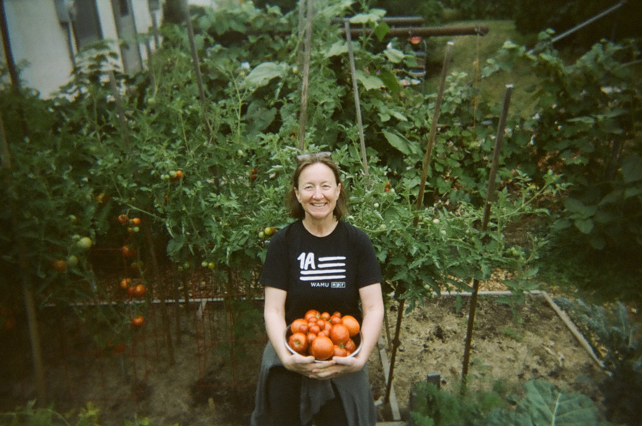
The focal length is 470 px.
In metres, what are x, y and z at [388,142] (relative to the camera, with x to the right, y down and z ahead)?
(0.51, -0.53, 3.57)

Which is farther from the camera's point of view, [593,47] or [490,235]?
[593,47]

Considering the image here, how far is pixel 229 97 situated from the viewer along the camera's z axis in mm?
3939

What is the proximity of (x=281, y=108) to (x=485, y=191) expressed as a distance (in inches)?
63.8

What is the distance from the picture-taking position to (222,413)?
250cm

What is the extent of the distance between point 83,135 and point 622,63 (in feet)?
11.5

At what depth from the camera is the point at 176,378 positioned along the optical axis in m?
2.72

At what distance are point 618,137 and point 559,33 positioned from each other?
26.1 feet

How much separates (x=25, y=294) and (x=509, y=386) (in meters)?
2.42

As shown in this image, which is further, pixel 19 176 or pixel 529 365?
pixel 529 365

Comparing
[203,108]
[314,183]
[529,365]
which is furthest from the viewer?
[529,365]

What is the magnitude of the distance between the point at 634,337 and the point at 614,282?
669 mm

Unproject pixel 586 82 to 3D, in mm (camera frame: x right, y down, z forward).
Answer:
(1850, -906, 3301)

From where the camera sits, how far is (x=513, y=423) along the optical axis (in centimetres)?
183

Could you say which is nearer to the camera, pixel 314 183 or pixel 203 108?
pixel 314 183

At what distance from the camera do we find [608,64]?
3.17m

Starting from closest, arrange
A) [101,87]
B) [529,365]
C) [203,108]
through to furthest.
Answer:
1. [203,108]
2. [529,365]
3. [101,87]

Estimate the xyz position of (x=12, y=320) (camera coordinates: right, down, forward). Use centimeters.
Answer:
(-152, 53, 233)

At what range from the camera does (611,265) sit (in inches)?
141

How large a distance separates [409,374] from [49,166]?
2.22 metres

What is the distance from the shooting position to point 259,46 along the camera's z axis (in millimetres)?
4340

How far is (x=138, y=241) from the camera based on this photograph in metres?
2.85

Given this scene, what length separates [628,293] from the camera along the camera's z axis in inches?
131
